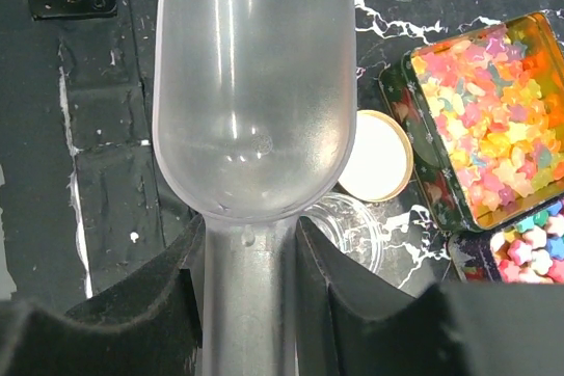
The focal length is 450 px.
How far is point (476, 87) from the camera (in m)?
0.451
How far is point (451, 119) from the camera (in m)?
0.438
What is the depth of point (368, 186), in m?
0.417
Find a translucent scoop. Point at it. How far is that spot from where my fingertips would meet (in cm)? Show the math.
Where the fingertips would meet: at (252, 222), depth: about 14.9 cm
Translucent scoop: at (256, 24), depth: about 15.4 cm
Forward = object depth - fingertip depth = 15.4 - 14.9 = 0.5 cm
Right of the fingertips: about 0.1 cm
Down from the fingertips: about -6.7 cm
Straight-line distance = sqrt(forward^2 + right^2 + down^2) = sqrt(0.5^2 + 0.1^2 + (-6.7)^2) = 6.7 cm
